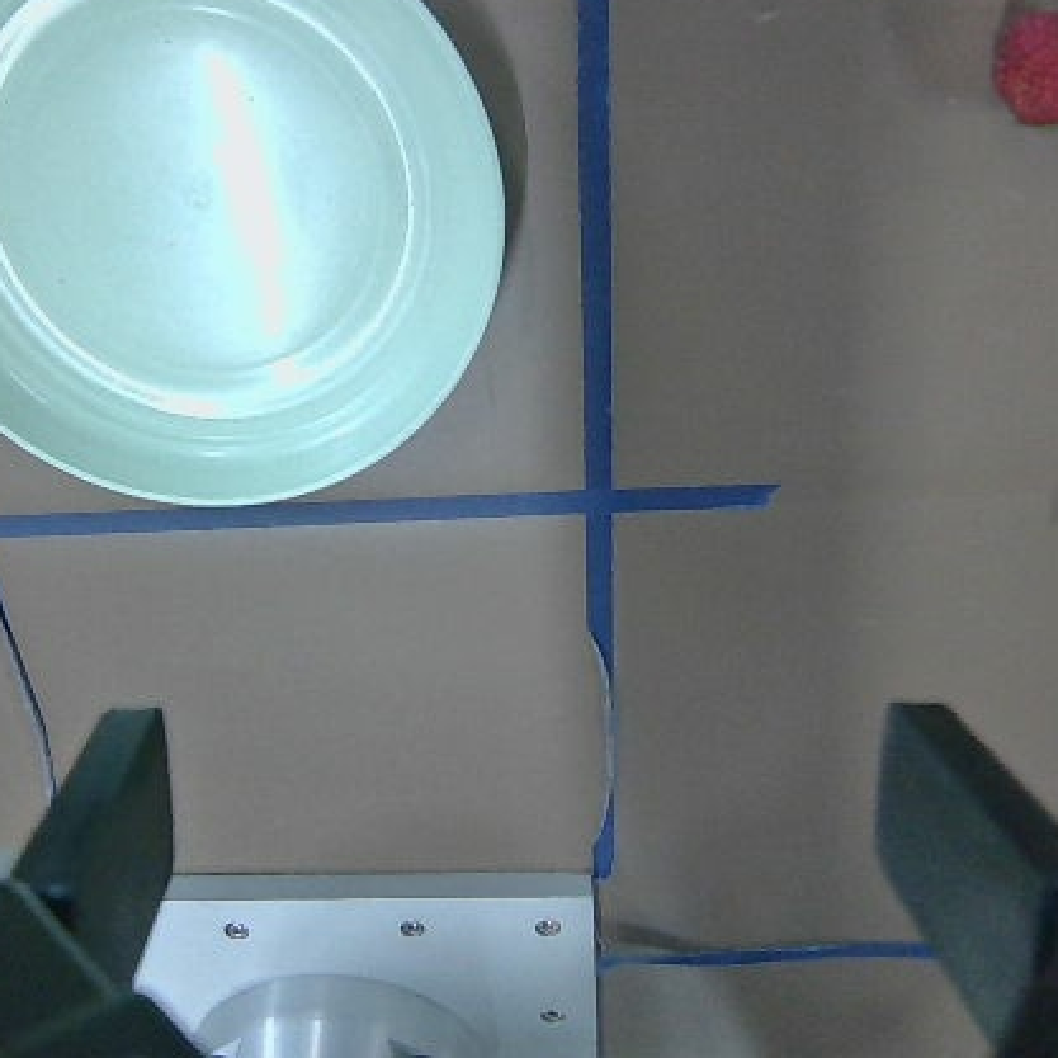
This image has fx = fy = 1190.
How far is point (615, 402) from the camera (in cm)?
40.7
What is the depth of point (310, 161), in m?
0.366
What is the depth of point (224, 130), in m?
0.363
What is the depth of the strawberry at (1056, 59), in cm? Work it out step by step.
True span: about 3.0 cm
Edges: (1056, 11), (1056, 123)
Apparent span = 123 - 11 = 112 px
Distance from the camera = focal length * true span / apparent span = 1190 * 3.0 / 112 = 31.9 cm
